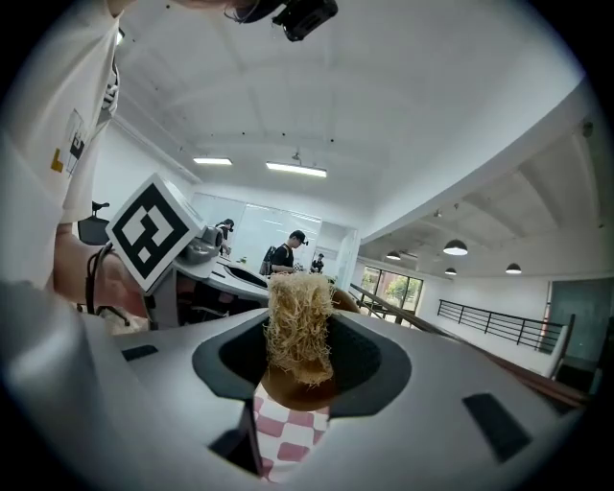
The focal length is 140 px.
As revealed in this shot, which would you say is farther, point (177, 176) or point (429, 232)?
point (429, 232)

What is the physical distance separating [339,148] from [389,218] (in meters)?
1.782

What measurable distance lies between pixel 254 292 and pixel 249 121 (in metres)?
3.738

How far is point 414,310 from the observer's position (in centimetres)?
611.7

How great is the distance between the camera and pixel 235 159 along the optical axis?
12.373 feet

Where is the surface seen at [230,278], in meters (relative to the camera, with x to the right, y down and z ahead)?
(-0.069, 0.036, 0.125)

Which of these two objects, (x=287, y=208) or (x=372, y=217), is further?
(x=287, y=208)

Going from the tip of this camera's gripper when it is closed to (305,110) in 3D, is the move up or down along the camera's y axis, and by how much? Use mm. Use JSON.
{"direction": "up", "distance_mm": 2384}

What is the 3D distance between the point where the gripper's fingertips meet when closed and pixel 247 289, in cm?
4.8

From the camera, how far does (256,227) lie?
385.4 centimetres

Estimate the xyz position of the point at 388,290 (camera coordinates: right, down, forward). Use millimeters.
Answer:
(4118, 2441, 6318)

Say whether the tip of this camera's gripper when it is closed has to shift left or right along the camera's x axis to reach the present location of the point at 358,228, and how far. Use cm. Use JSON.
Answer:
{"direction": "right", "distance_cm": 140.2}

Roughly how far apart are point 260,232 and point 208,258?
3.873m

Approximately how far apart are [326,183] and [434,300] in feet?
24.971

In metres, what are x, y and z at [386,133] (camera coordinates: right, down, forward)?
(1.458, -1.894, 2.026)

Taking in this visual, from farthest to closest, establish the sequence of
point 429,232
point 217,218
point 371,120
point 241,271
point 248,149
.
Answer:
point 429,232 → point 217,218 → point 248,149 → point 371,120 → point 241,271

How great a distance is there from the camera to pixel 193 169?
3800mm

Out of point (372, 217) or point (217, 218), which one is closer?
point (372, 217)

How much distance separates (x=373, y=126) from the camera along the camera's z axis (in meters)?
1.987

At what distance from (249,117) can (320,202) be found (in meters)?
2.625

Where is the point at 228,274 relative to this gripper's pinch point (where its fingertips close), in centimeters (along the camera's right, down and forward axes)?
(-6.7, -1.9, 2.6)

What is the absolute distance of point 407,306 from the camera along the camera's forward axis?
6.186 meters

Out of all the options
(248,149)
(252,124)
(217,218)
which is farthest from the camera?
(217,218)

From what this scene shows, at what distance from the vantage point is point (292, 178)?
3.851 meters

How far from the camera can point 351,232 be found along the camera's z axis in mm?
3688

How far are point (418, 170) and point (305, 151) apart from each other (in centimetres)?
239.3

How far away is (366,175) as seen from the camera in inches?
122.98
